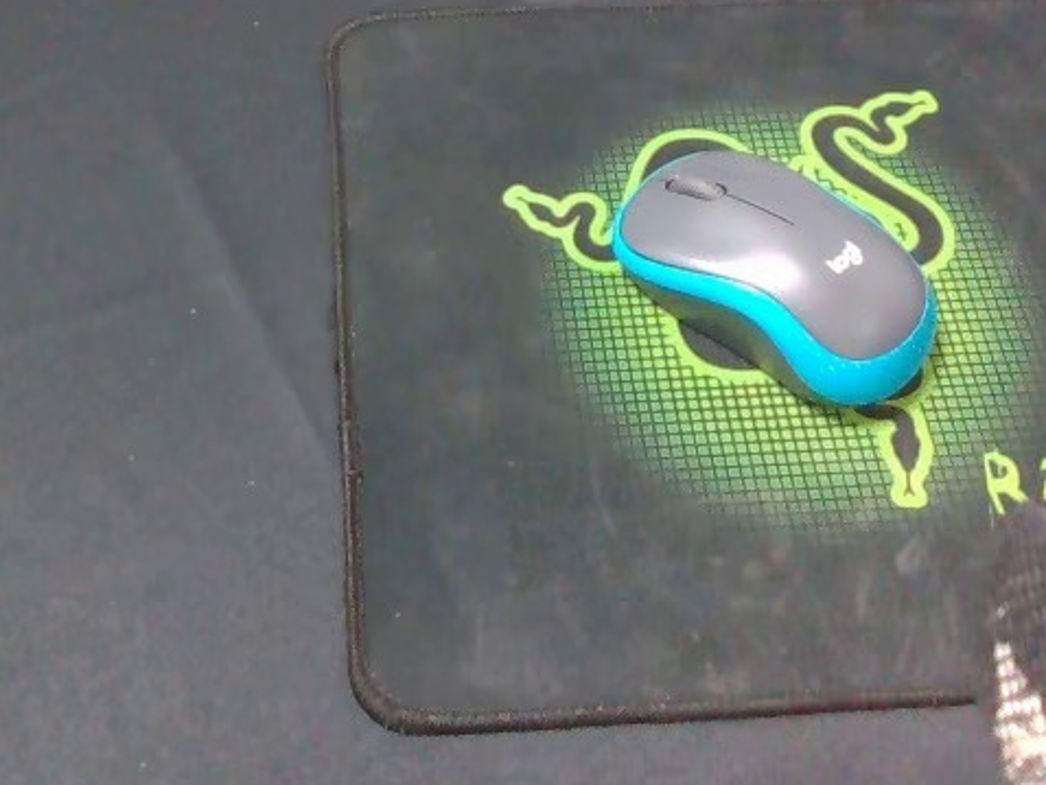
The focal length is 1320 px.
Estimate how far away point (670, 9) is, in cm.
46.8
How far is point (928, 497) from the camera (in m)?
0.37
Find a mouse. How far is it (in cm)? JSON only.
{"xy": [751, 252], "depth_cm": 36.8}
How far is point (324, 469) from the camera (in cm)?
37.4
